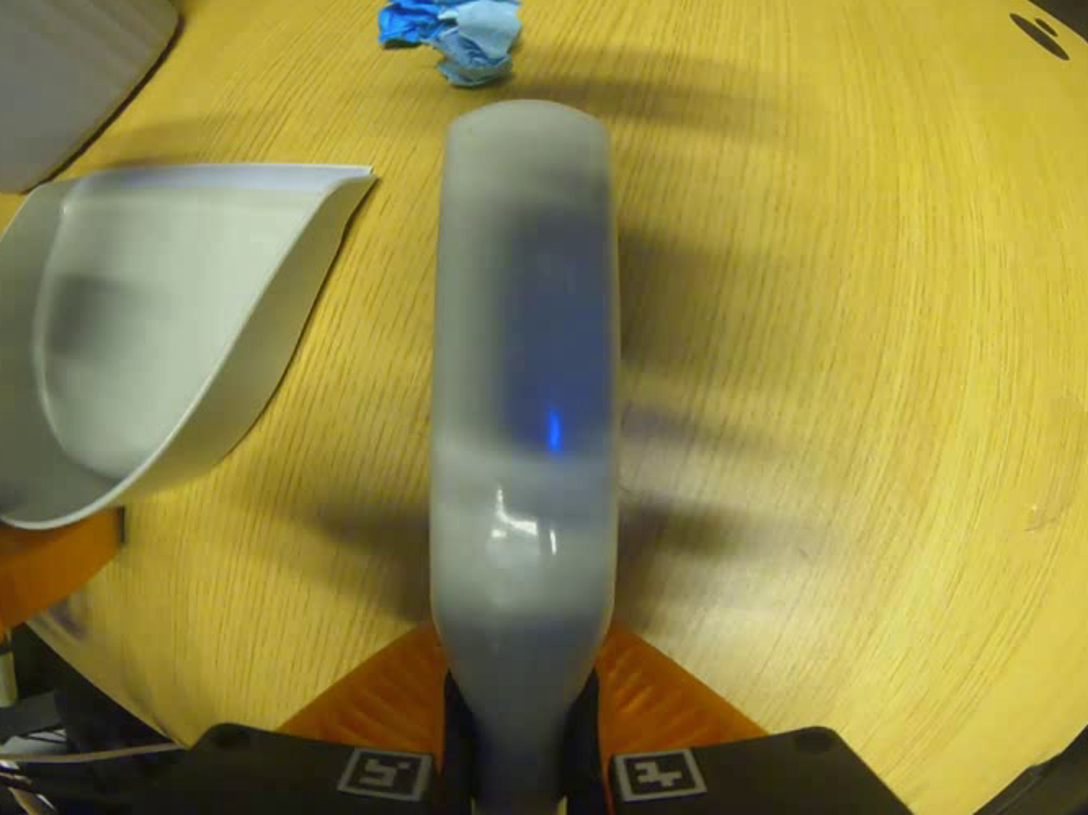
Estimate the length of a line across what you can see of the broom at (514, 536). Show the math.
Physical size ≈ 3.5 cm
Edges: (432, 536), (618, 536)
Apparent size = 618 − 432 = 186 px
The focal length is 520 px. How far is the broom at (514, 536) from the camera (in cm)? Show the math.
Distance from the camera = focal length × physical size / apparent size = 520 × 3.5 / 186 = 9.8 cm
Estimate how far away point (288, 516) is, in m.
0.16
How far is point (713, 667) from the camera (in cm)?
13.6
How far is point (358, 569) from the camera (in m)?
0.16
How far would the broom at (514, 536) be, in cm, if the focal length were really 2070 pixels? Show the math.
Distance from the camera = focal length × physical size / apparent size = 2070 × 3.5 / 186 = 39.0 cm
